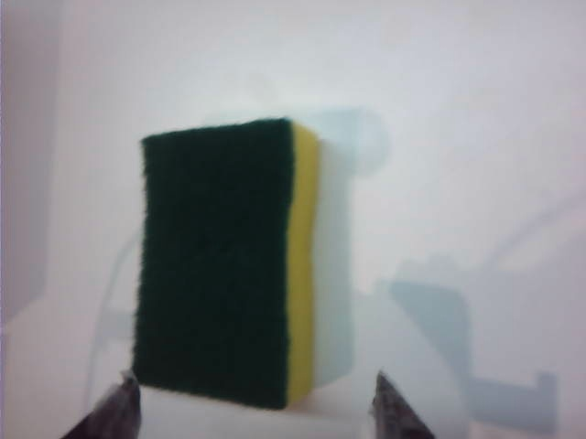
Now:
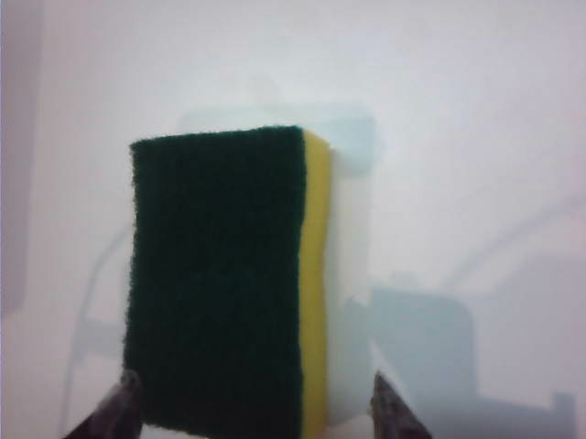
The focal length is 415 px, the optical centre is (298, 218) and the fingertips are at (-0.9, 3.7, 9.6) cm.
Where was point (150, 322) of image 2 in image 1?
[160, 299]
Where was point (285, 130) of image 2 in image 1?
[275, 122]
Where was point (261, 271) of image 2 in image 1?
[254, 249]
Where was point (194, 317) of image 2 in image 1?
[197, 293]
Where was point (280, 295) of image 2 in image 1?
[270, 270]
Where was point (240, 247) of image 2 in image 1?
[236, 228]
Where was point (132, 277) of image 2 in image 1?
[143, 259]
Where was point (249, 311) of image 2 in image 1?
[243, 286]
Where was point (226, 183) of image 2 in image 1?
[224, 171]
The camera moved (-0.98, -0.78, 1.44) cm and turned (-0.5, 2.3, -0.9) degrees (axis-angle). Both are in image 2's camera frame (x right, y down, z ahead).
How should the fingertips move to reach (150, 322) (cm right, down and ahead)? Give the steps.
In image 1: (160, 299)
Lens distortion: small
Corrected for the turn = (160, 299) rotated by (0.5, -2.3, 0.9) degrees = (140, 294)
Disparity in y = 294 - 322 = -28 px
Pixels from centre = 294 - 218 = 76 px
Depth = (focal length * move down - pixels from centre * move ahead) / disparity = (415 * (-0.78) - 76 * 1.44) / (-28) = (-323.7 - 109.44) / (-28) = -433.14 / (-28) = 15.5 cm
Right of the camera = (x - centre x) * depth / focal length = (150 - 298) * 15.5 / 415 = -5.5 cm
Down from the camera = (y - centre y) * depth / focal length = (322 - 218) * 15.5 / 415 = 3.9 cm
Offset = (right, down, depth) - fingertips = (-5.5, 3.9, 15.5) - (-0.9, 3.7, 9.6) = (-4.6, 0.2, 5.9) cm
Between the fingers? no
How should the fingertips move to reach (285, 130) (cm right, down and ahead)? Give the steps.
In image 1: (275, 122)
Lens distortion: small
Corrected for the turn = (275, 122) rotated by (0.5, -2.3, 0.9) degrees = (260, 117)
Disparity in x = 260 - 285 = -25 px
Pixels from centre = 260 - 298 = -38 px
Depth = (focal length * move right - pixels from centre * move ahead) / disparity = (415 * (-0.98) - (-38) * 1.44) / (-25) = (-406.7 - (-54.72)) / (-25) = -351.98 / (-25) = 14.1 cm
Right of the camera = (x - centre x) * depth / focal length = (285 - 298) * 14.1 / 415 = -0.4 cm
Down from the camera = (y - centre y) * depth / focal length = (130 - 218) * 14.1 / 415 = -3.0 cm
Offset = (right, down, depth) - fingertips = (-0.4, -3.0, 14.1) - (-0.9, 3.7, 9.6) = (0.5, -6.7, 4.5) cm
Between the fingers? no
